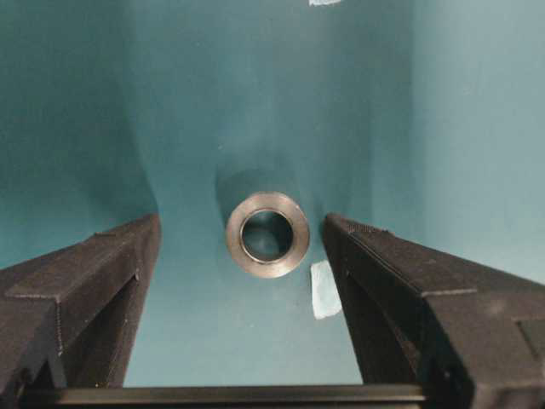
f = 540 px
Operator: Give me the range from the camera to the washer near (x=267, y=233).
Robot: 0.168 m
Operator: How far into the scene is pixel (x=324, y=266), counting from the camera?
Robot: 0.170 m
Operator: Please verify whether the lens is less than 0.1 m from pixel (x=521, y=177). (yes/no)
Robot: No
Operator: Depth of pixel (x=326, y=62) from the viewer?
Robot: 0.161 m
Operator: What is the depth value of pixel (x=243, y=267)?
Robot: 0.160 m
Operator: How far away does pixel (x=474, y=130) sit from the point where this was shot?
Robot: 0.164 m
Operator: Give the depth of pixel (x=331, y=22) relative to the camera.
Robot: 0.160 m
Operator: what depth is pixel (x=149, y=86) at
Robot: 0.163 m
